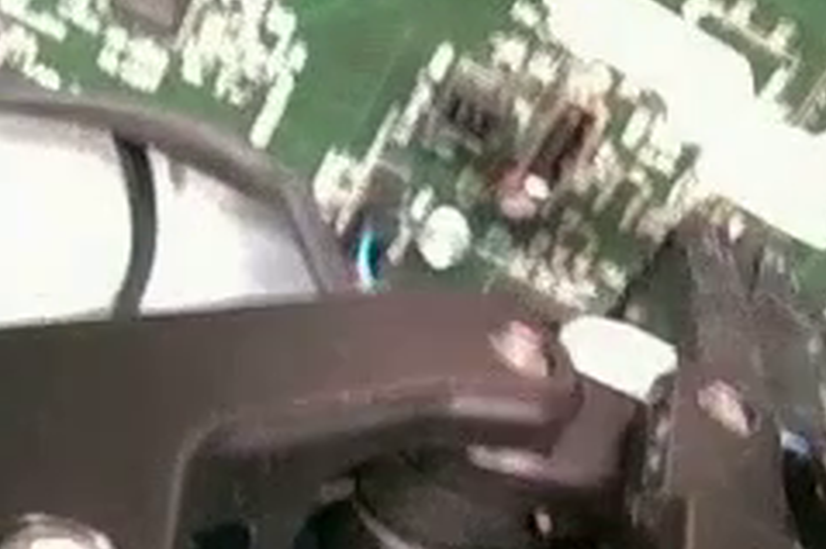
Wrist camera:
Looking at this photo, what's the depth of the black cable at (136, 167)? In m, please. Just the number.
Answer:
0.206
